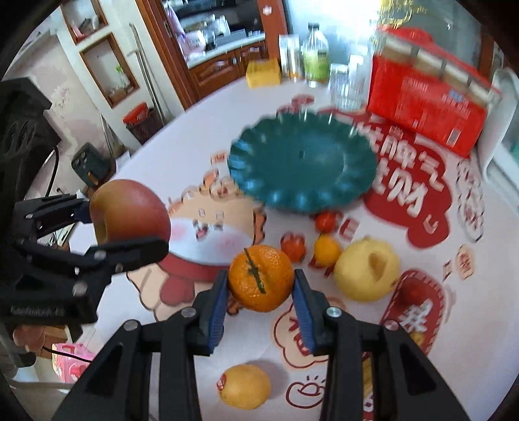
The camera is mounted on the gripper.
(1) Roughly where is the orange mandarin relative to the camera, in cm? Use x right, y forward, z up for the axes and give x, y, z.
Solution: 0.1, 10.1, -2.9
(2) Roughly where is the yellow pear relative to the camera, in cm? Use x right, y forward, z up for the axes and give x, y, z.
Solution: 9.8, 16.0, -4.6
